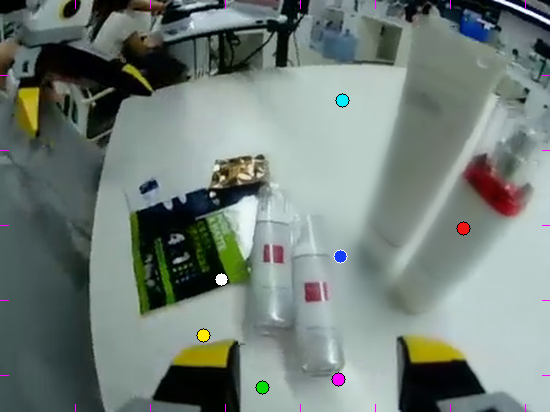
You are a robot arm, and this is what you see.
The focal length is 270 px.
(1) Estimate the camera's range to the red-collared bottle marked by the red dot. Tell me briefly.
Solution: Roughly 12 centimeters from the viewpoint.
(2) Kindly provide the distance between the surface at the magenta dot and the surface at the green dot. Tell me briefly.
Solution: Roughly 5 centimeters in a straight line.
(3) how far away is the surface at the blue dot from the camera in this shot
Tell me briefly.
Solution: 22 centimeters, roughly.
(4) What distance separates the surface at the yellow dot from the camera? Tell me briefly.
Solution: 17 centimeters, roughly.
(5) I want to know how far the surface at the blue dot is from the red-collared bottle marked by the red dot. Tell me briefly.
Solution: Best guess: 11 centimeters.
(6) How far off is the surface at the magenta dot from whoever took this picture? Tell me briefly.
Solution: It's roughly 15 centimeters from the lens.
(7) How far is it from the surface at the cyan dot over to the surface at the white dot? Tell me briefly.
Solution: The distance is about 39 centimeters.
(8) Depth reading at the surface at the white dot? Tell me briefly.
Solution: The camera is 20 centimeters from the surface at the white dot.
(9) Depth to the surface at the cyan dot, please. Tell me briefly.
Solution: 45 centimeters.
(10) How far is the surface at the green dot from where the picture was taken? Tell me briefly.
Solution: It's about 15 centimeters away.
